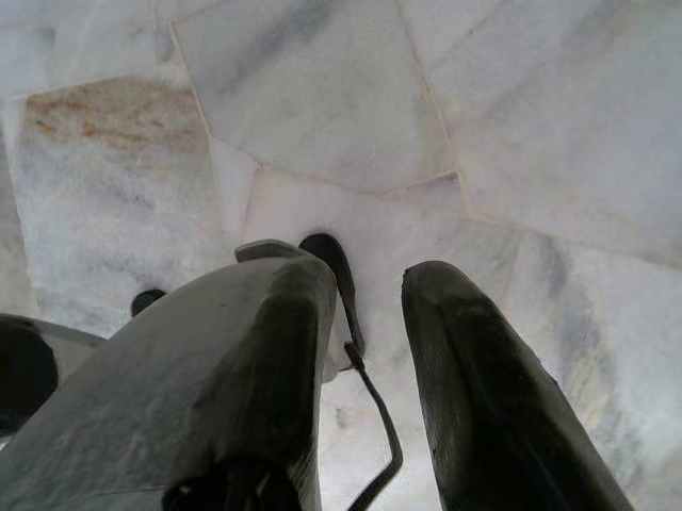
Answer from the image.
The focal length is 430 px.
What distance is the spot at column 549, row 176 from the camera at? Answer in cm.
61.0 cm
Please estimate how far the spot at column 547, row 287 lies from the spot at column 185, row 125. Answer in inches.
22.9 in
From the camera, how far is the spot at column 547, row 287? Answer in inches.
24.7 in
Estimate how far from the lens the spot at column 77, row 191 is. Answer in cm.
65.0 cm
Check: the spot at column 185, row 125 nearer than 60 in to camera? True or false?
True
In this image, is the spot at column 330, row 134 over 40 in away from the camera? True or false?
False
